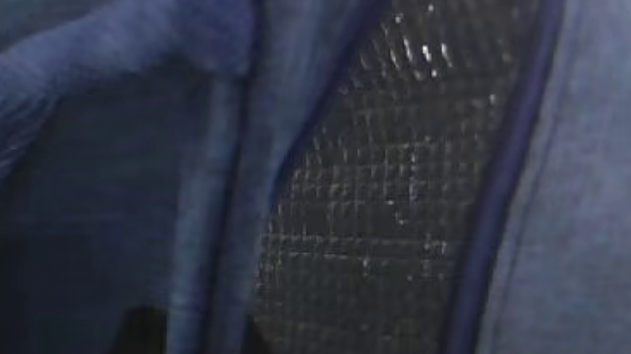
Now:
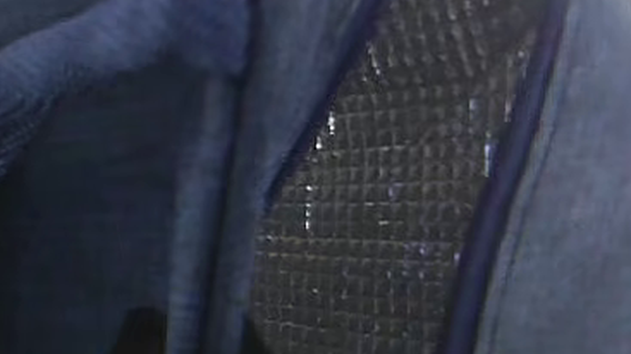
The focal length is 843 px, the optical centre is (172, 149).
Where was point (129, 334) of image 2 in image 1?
on the gripper
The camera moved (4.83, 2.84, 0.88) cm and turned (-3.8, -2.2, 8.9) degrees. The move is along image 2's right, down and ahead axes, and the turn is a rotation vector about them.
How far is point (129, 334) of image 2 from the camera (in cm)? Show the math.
Same point in image 1: it moves with the camera, so can't triangulate
Estimated depth ≈ 10.9 cm
